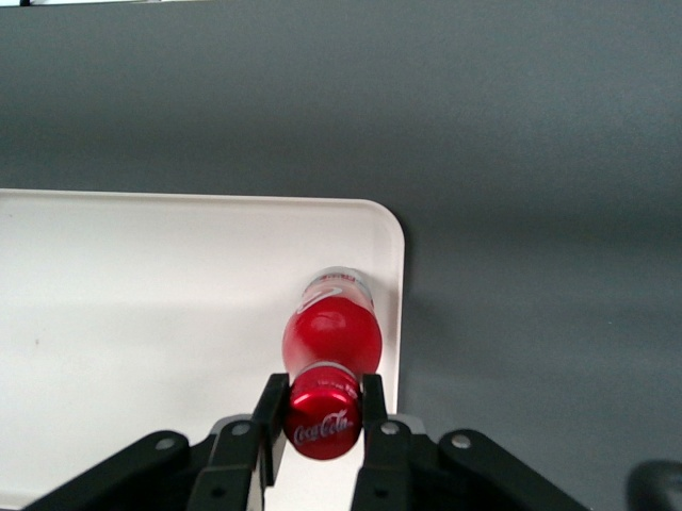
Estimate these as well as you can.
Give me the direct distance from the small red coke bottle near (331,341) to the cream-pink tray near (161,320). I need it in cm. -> Approx. 21.3 cm.
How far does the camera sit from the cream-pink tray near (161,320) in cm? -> Approx. 33.8 cm.
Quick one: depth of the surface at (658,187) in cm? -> Approx. 31.0 cm.
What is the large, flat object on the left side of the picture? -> It is a whitish tray with a rounded corner.
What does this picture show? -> A black robotic gripper holds a small red Coca-Cola bottle by its cap over a pale tray on a dark grey surface.
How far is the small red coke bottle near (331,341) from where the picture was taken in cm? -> Approx. 18.3 cm.
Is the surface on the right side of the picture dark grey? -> Yes, it is dark grey.
